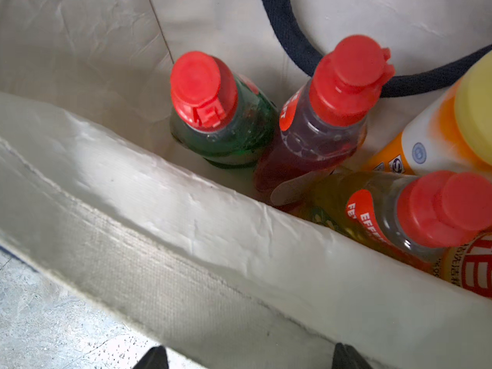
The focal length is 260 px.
Would 'it's to the right of the red cap located at (x=451, y=203)' be a correct hint for locating the red-capped bottle located at (x=322, y=131) in this photo?
no
Moving the center of a region of interest from the red cap located at (x=451, y=203) over to the red-capped bottle located at (x=322, y=131), is the horizontal move to the left or right?
left
